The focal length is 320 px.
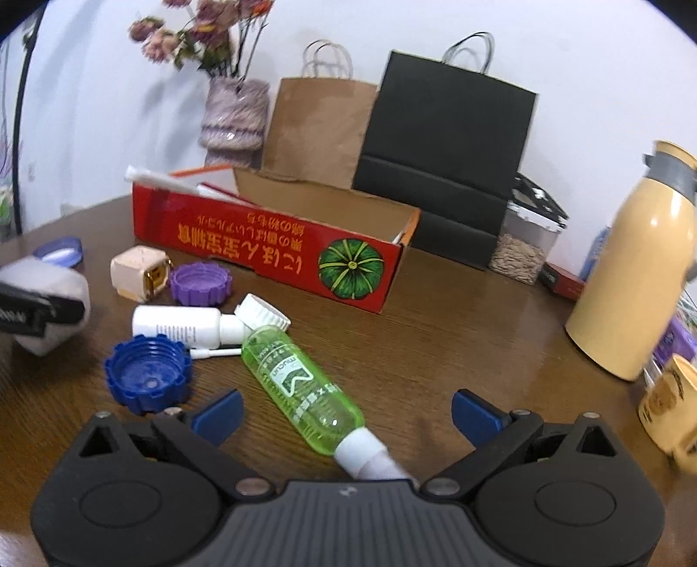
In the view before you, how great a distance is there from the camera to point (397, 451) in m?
0.176

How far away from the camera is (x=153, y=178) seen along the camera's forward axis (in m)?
0.264

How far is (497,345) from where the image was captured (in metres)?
0.307

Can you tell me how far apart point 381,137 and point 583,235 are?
464 millimetres

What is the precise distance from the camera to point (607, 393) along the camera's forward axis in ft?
0.891

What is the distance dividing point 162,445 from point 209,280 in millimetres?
202

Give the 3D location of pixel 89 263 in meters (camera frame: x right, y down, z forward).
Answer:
(-0.286, -0.057, 0.266)

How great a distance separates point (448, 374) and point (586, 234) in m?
0.553

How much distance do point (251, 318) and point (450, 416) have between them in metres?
0.151

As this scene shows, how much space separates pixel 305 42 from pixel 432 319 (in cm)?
62.0

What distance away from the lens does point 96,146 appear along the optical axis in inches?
27.63

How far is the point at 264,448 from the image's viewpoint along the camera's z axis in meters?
0.157

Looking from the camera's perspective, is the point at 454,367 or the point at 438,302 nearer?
the point at 454,367

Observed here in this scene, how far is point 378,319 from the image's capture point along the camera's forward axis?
298mm

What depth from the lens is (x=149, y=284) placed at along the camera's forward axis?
231mm

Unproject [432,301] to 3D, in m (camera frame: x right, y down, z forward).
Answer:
(0.093, -0.016, 0.359)

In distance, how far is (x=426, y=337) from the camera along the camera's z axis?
0.290 m

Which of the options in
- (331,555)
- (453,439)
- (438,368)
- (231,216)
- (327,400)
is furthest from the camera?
(231,216)

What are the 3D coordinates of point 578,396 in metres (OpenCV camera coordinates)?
(0.228, 0.081, 0.258)

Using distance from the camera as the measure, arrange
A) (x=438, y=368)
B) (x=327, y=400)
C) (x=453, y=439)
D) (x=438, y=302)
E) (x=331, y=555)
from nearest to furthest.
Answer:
(x=331, y=555) → (x=327, y=400) → (x=453, y=439) → (x=438, y=368) → (x=438, y=302)

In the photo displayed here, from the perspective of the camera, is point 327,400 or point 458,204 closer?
point 327,400

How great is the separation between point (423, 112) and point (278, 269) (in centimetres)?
35.6

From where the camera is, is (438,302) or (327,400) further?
(438,302)
